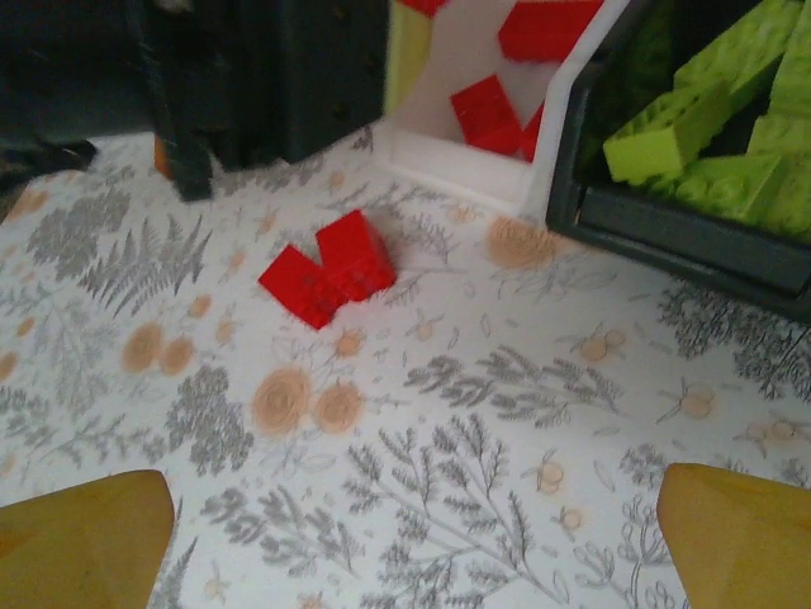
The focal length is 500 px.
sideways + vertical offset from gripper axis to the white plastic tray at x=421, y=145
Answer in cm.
0.7 cm to the right / 3.5 cm up
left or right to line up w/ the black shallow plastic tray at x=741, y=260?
right
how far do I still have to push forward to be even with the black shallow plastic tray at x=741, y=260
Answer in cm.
10.6 cm
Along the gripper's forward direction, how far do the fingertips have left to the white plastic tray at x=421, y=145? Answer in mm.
220 mm
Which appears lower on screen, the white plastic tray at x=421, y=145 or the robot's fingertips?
the robot's fingertips
